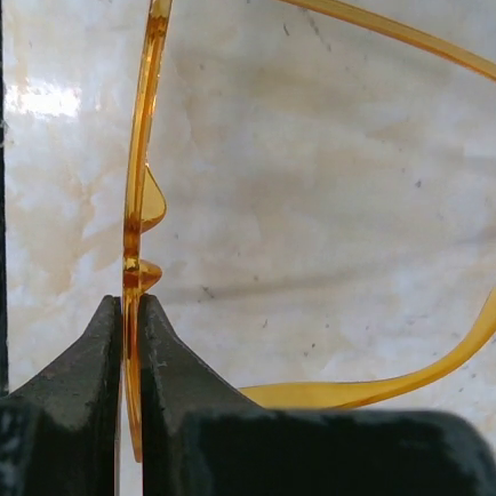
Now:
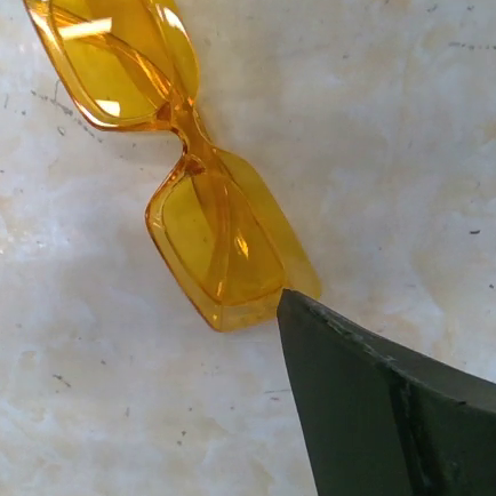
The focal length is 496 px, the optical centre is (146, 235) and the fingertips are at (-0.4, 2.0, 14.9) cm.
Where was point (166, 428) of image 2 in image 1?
[298, 341]
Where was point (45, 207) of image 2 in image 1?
[241, 115]
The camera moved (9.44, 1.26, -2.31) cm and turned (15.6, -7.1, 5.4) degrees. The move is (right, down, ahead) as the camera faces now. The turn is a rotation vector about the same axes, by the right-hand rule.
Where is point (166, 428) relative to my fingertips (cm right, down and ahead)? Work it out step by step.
Match in image 1: (298, 341)
Lens distortion: small
With the camera's turn undone = (298, 341) rotated by (-15.6, 7.1, -5.4) degrees = (407, 484)
Disparity in x = 407 - 166 = 241 px
Pixels from centre = 407 - 146 = 261 px
Depth = (focal length * move right - pixels from centre * move ahead) / disparity = (496 * 9.44 - 261 * (-2.31)) / 241 = (4682.24 - (-602.91)) / 241 = 5285.15 / 241 = 21.9 cm
Right of the camera = (x - centre x) * depth / focal length = (166 - 146) * 21.9 / 496 = 0.9 cm
Down from the camera = (y - centre y) * depth / focal length = (428 - 235) * 21.9 / 496 = 8.5 cm
Offset = (right, down, depth) - fingertips = (0.9, 8.5, 21.9) - (-0.4, 2.0, 14.9) = (1.3, 6.5, 7.0) cm
Would the fingertips close on that exact spot? no
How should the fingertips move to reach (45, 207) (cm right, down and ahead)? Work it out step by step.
Match in image 1: (241, 115)
Lens distortion: small
With the camera's turn undone = (241, 115) rotated by (-15.6, 7.1, -5.4) degrees = (297, 240)
Disparity in x = 297 - 45 = 252 px
Pixels from centre = 297 - 146 = 151 px
Depth = (focal length * move right - pixels from centre * move ahead) / disparity = (496 * 9.44 - 151 * (-2.31)) / 252 = (4682.24 - (-348.81)) / 252 = 5031.05 / 252 = 20.0 cm
Right of the camera = (x - centre x) * depth / focal length = (45 - 146) * 20.0 / 496 = -4.1 cm
Down from the camera = (y - centre y) * depth / focal length = (207 - 235) * 20.0 / 496 = -1.1 cm
Offset = (right, down, depth) - fingertips = (-4.1, -1.1, 20.0) - (-0.4, 2.0, 14.9) = (-3.7, -3.1, 5.1) cm
Would the fingertips close on that exact spot? no
